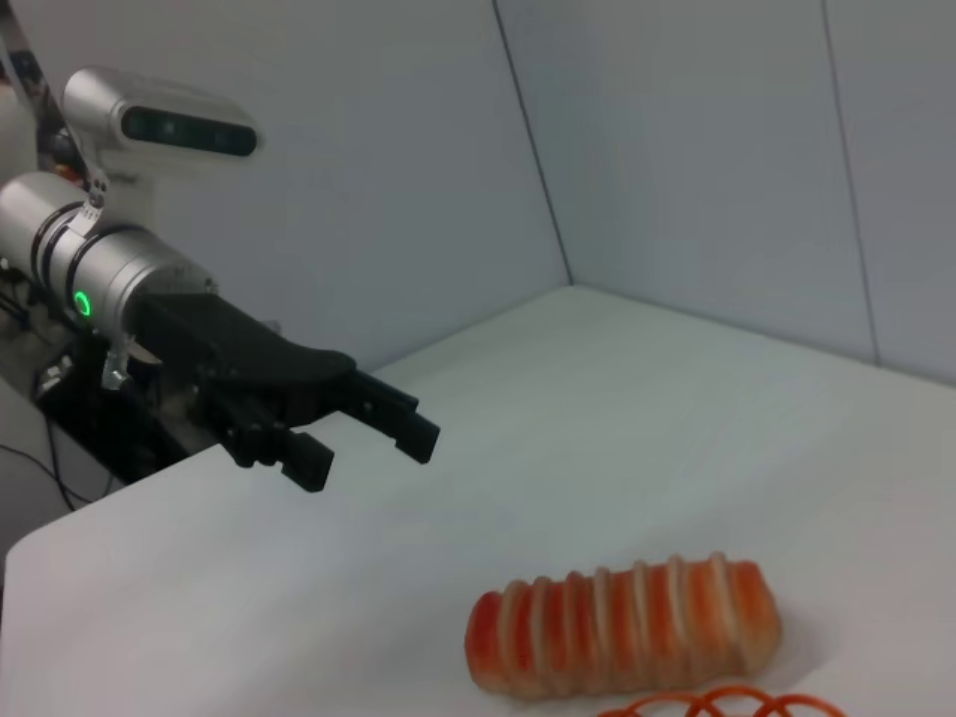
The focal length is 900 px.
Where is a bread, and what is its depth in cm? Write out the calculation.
Location: (623, 626)
Opposite edges: (467, 655), (777, 608)
Size in the image = sqrt((777 - 467)^2 + (655 - 608)^2) = 314 px
True size: about 14.3 cm
Depth = focal length * true size / size in the image = 900 * 14.3 / 314 = 41.0 cm
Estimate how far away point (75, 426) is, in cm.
176.3
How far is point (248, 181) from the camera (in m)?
0.824
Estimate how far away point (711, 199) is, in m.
0.706
